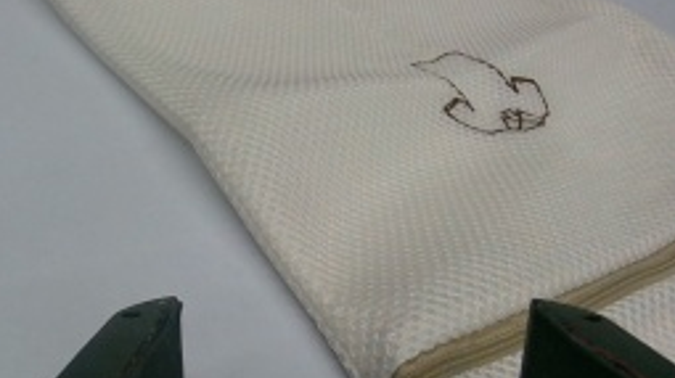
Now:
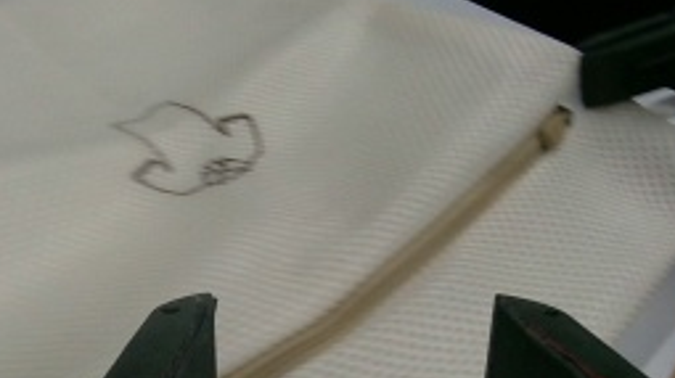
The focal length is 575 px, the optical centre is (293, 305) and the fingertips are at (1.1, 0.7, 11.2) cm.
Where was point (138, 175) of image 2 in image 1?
[446, 109]
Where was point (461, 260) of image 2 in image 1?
out of view
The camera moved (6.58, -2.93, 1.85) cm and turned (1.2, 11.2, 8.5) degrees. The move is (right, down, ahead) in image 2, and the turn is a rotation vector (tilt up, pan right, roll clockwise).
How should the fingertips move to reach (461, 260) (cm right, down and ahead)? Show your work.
Same point in image 1: out of view, so can't triangulate
Depth ≈ 23.8 cm
Right of the camera = (x - centre x) · depth / focal length = (461 - 293) · 23.8 / 575 = 7.0 cm
Down from the camera = (y - centre y) · depth / focal length = (260 - 305) · 23.8 / 575 = -1.9 cm
Offset = (right, down, depth) - fingertips = (7.0, -1.9, 23.8) - (1.1, 0.7, 11.2) = (5.9, -2.6, 12.6) cm
Between the fingers? no
